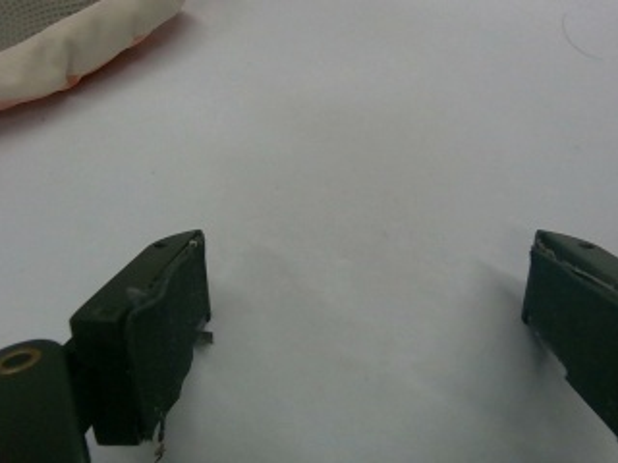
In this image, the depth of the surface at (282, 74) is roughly 0.146 m.
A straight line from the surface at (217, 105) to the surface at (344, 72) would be 0.045 m long.
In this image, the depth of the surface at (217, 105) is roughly 0.140 m.
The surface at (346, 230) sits 0.117 m from the camera.
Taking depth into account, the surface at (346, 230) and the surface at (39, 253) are 0.083 m apart.
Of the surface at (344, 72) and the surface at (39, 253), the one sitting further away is the surface at (344, 72).
